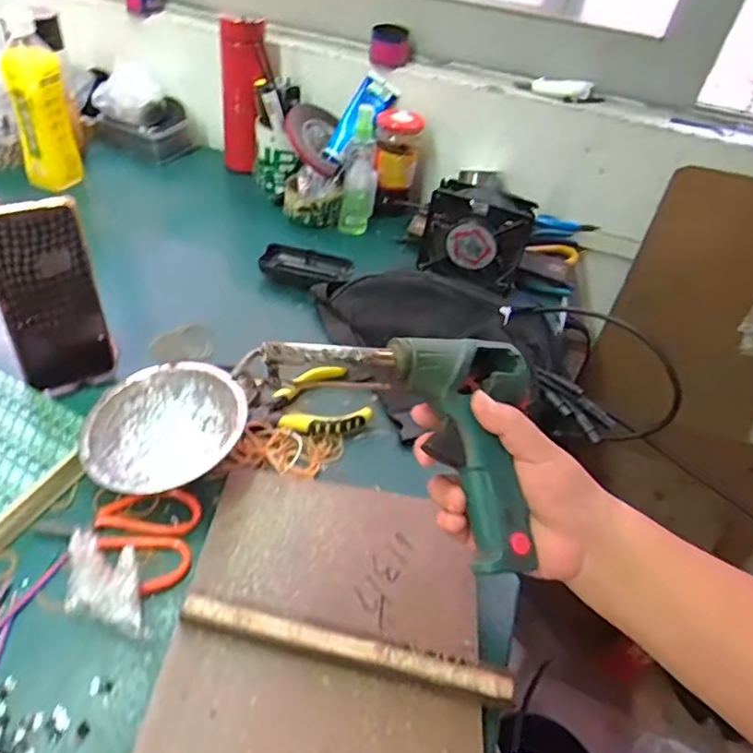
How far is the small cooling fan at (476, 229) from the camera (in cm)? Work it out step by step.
Edge pixels: (427, 210), (529, 240)
True size ≈ 12.8 cm
Size in pixels = sqrt((529 - 427)^2 + (240 - 210)^2) = 106 px
Focal length ≈ 580 px
Distance = focal length * true size / size in pixels = 580 * 12.8 / 106 = 70.0 cm
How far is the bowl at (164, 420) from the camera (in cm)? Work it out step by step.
Edge pixels: (82, 428), (245, 428)
True size ≈ 13.6 cm
Size in pixels = 245 - 82 = 163 px
Distance = focal length * true size / size in pixels = 580 * 13.6 / 163 = 48.4 cm
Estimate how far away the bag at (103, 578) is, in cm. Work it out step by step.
Edge pixels: (76, 529), (142, 637)
True size ≈ 8.4 cm
Size in pixels = sqrt((142 - 76)^2 + (637 - 529)^2) = 127 px
Distance = focal length * true size / size in pixels = 580 * 8.4 / 127 = 38.4 cm
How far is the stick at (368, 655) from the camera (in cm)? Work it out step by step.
Edge pixels: (182, 605), (514, 691)
True size ≈ 22.0 cm
Size in pixels = sqrt((514 - 182)^2 + (691 - 605)^2) = 343 px
Distance = focal length * true size / size in pixels = 580 * 22.0 / 343 = 37.2 cm
